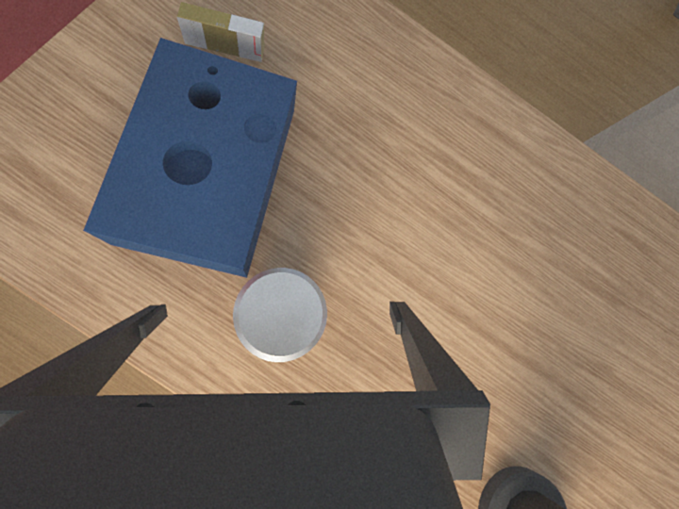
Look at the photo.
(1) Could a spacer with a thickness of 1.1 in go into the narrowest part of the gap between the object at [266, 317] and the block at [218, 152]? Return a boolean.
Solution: False
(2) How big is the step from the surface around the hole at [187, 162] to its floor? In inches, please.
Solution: ~0.7 in.
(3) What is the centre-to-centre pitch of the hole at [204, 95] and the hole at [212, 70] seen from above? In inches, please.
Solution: ~1.1 in.
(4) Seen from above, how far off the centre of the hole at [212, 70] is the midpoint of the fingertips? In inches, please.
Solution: ~9.6 in.
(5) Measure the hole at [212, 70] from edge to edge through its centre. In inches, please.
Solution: ~0.4 in.
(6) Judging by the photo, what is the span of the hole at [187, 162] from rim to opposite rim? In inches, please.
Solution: ~1.7 in.
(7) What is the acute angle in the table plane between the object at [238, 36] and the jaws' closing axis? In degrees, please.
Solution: ~8 degrees.
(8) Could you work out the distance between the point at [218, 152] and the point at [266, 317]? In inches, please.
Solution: ~6.8 in.
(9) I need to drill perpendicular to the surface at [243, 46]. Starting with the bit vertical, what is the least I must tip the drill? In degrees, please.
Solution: ~90 degrees.
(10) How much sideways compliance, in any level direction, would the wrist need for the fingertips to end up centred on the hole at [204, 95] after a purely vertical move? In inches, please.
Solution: ~8.6 in.
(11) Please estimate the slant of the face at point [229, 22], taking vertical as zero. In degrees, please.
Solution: ~90 degrees.
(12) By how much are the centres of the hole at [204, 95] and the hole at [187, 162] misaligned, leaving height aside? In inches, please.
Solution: ~2.8 in.
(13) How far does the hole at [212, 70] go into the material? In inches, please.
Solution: ~0.4 in.
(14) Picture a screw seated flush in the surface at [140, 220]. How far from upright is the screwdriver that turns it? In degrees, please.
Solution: ~0 degrees.
